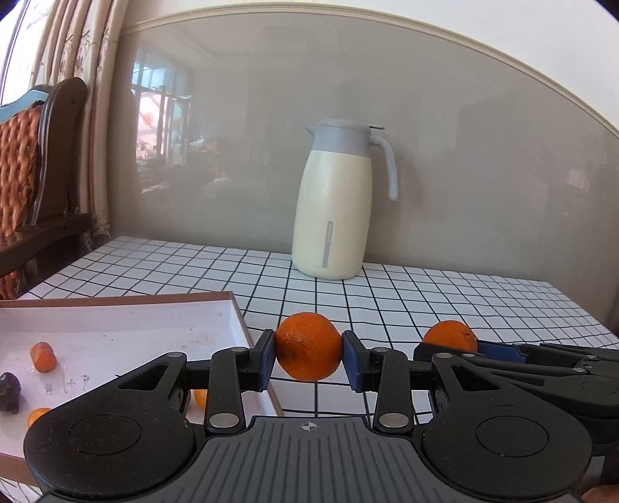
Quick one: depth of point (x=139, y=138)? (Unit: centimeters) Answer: 53.8 cm.
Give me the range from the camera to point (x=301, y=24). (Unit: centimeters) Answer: 45.0 cm.
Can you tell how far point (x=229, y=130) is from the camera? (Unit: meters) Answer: 0.539 m.
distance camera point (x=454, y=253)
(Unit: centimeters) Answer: 61.3 cm.
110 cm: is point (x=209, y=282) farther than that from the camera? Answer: No.
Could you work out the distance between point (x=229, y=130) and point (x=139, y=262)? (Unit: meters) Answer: 0.321 m.
